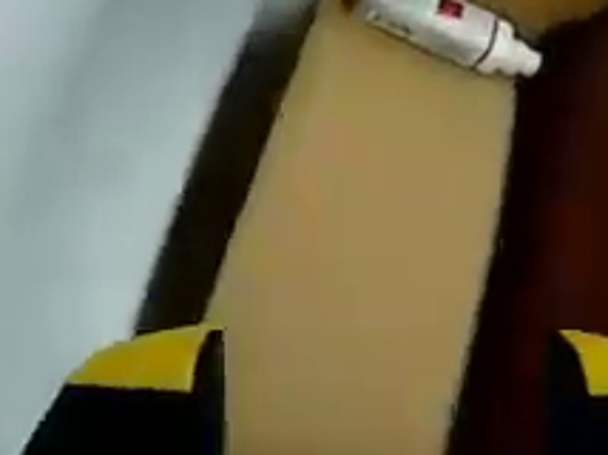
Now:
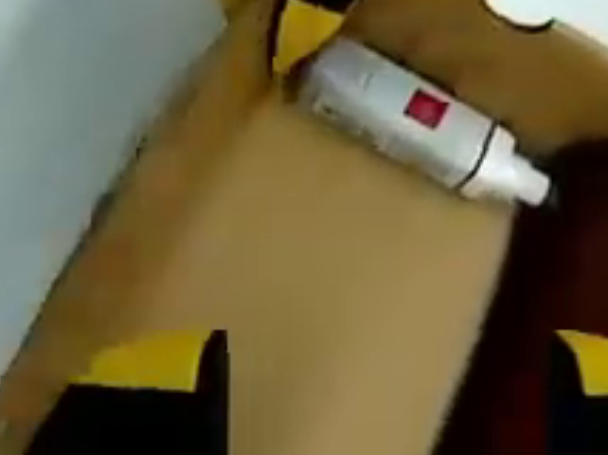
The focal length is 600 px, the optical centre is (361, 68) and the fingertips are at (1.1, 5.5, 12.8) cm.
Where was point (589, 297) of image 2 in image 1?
[580, 145]
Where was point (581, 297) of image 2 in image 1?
[574, 146]
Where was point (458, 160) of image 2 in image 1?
[474, 47]
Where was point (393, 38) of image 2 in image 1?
out of view
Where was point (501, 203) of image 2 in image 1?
[507, 75]
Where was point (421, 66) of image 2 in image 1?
out of view
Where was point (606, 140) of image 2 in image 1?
[578, 22]
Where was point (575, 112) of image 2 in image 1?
[555, 3]
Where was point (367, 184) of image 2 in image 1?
[409, 71]
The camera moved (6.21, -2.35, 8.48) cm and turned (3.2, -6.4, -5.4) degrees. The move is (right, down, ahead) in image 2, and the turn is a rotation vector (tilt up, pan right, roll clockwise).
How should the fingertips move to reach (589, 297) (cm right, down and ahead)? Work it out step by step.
Same point in image 1: (580, 145)
Lens distortion: too large to triangulate
Depth ≈ 19.3 cm
Right of the camera ≈ 8.2 cm
Down from the camera ≈ 8.2 cm
From the fingertips = (right, down, depth) − fingertips = (8.2, 8.2, 19.3) − (1.1, 5.5, 12.8) = (7.1, 2.7, 6.5) cm
If I closed now, would that point be between the fingertips? no
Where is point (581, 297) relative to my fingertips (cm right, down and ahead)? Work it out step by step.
Same point in image 1: (574, 146)
Lens distortion: too large to triangulate
Depth ≈ 19.8 cm
Right of the camera ≈ 8.0 cm
Down from the camera ≈ 8.4 cm
From the fingertips = (right, down, depth) − fingertips = (8.0, 8.4, 19.8) − (1.1, 5.5, 12.8) = (6.9, 2.9, 7.0) cm
If I closed now, would that point be between the fingertips? no
